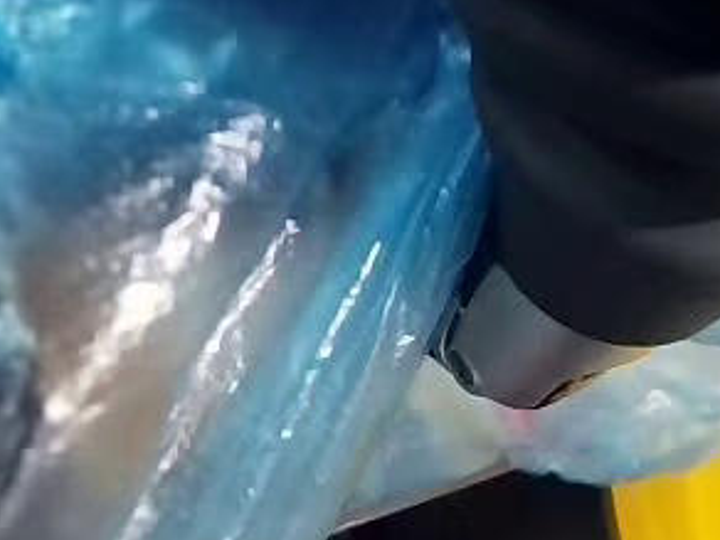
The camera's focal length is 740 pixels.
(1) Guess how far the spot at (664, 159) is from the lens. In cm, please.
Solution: 6.4 centimeters.
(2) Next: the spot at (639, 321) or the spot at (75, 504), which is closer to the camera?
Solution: The spot at (639, 321).
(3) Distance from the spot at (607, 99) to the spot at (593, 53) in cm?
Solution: 0.4 centimeters.
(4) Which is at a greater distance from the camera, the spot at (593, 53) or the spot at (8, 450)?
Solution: The spot at (8, 450).
